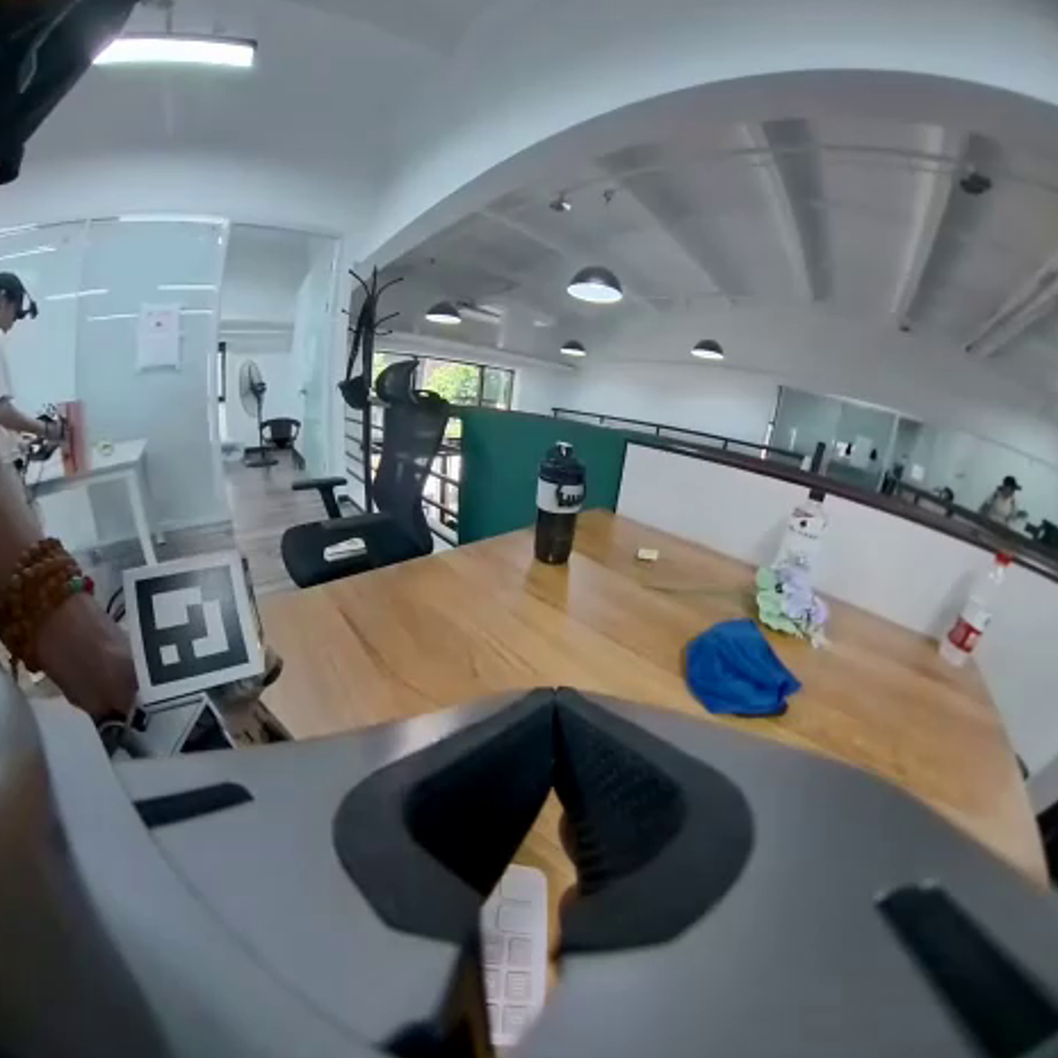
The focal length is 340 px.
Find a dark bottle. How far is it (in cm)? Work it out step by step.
Pixel: (562, 473)
Opposite edges: (554, 561), (565, 443)
Size in the image = √((565 − 554)² + (561 − 443)²) = 119 px
True size ≈ 21.1 cm
Depth = focal length × true size / size in the image = 340 × 21.1 / 119 = 60.3 cm
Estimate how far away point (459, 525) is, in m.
1.399
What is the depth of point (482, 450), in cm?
124.0
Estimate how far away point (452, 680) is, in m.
0.351
